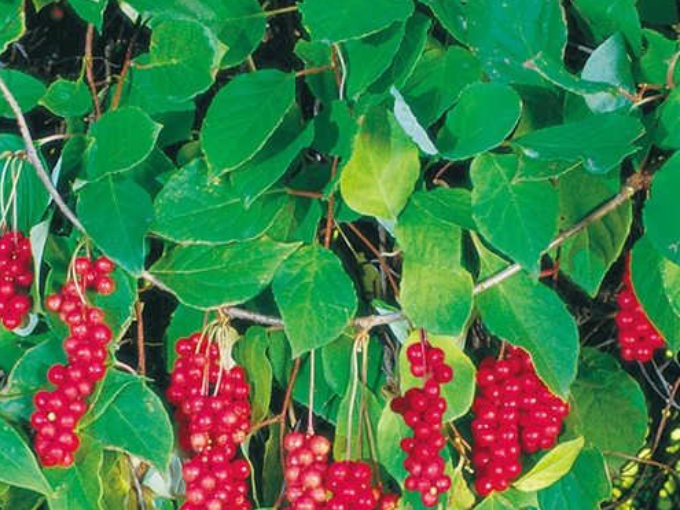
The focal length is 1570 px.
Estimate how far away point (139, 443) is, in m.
0.551
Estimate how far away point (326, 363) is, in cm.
58.1
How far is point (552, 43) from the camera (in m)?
0.539
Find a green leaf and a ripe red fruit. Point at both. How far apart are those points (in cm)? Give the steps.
Green leaf: pixel (532, 325), depth ~ 54.8 cm
Ripe red fruit: pixel (212, 444), depth ~ 56.7 cm
Gap in the image plane ~ 12.0 cm
Depth gap = 56.7 - 54.8 = 1.9 cm
Distance = sqrt(gap in the image plane**2 + depth gap**2) = sqrt(12.0**2 + 1.9**2) = 12.1 cm
